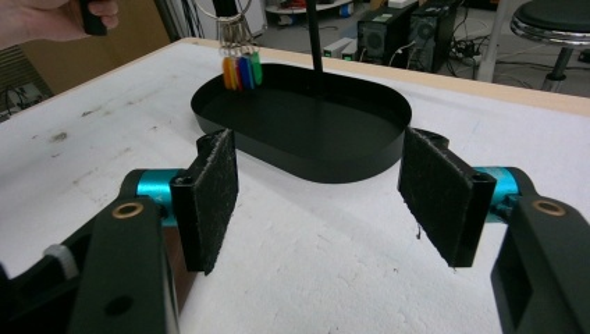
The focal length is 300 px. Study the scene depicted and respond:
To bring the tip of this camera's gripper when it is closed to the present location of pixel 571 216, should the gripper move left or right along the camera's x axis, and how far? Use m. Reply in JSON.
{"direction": "right", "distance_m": 0.051}

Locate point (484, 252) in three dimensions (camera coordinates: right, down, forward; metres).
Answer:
(0.136, 0.061, 0.214)

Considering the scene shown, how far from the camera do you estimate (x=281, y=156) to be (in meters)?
0.298

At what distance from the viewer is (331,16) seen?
2850mm

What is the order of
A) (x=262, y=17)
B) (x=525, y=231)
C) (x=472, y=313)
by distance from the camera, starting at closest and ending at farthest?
(x=525, y=231), (x=472, y=313), (x=262, y=17)

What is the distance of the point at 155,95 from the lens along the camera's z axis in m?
0.513

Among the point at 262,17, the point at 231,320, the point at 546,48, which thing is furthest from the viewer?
the point at 262,17

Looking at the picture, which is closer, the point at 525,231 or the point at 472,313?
the point at 525,231

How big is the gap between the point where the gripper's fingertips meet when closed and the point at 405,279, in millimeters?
139

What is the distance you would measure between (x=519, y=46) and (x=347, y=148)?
2.007m

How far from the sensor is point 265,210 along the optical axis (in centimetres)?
27.7

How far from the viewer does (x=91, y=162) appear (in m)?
0.387

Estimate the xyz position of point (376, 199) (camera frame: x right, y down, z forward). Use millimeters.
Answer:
(72, 29, 266)

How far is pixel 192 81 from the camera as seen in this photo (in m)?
0.531

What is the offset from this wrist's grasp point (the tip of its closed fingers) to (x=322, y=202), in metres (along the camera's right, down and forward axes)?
(0.016, 0.026, 0.162)

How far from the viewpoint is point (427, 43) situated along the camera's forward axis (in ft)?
5.067

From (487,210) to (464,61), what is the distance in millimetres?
1974

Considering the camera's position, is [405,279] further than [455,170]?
Yes

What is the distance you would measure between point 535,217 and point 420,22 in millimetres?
1727

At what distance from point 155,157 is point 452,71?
1.736 meters

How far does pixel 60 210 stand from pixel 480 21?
2.454 metres

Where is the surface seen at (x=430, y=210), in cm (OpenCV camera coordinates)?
(4.1, 1.3, 9.0)

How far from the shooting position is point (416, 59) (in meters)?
1.624

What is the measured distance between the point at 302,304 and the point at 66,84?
1990 millimetres

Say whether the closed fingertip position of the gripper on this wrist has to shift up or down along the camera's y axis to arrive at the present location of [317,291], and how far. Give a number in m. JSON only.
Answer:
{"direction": "down", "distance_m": 0.081}

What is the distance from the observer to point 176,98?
0.490 meters

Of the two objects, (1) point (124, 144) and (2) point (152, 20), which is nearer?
(1) point (124, 144)
